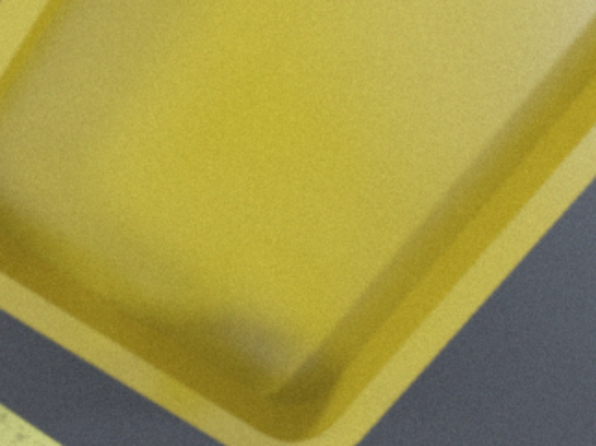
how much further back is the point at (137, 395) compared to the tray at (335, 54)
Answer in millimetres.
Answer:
20 mm
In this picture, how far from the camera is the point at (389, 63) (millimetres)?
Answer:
98 mm
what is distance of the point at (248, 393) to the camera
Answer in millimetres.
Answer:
113 mm
